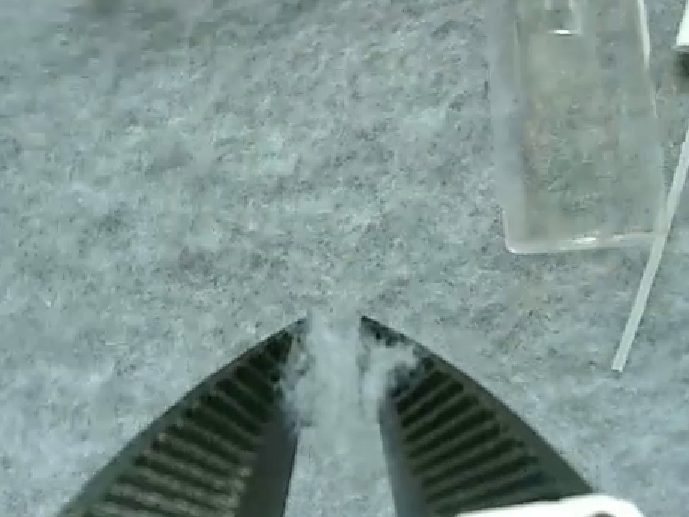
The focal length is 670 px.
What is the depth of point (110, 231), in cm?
21.8
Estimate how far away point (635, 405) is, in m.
0.202
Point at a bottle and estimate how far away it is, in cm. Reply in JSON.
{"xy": [577, 134], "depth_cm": 20.6}
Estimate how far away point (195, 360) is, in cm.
21.5
